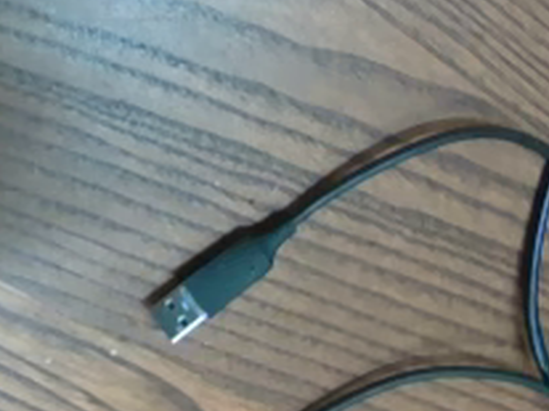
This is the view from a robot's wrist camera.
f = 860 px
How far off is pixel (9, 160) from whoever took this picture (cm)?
It's 22.3 cm away.
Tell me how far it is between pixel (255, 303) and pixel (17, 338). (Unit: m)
0.073 m
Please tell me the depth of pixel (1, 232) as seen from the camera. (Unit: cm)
22.8 cm.
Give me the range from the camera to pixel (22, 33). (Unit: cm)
Close to 21.5 cm.
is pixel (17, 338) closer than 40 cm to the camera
yes
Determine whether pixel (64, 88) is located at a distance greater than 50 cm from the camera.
no
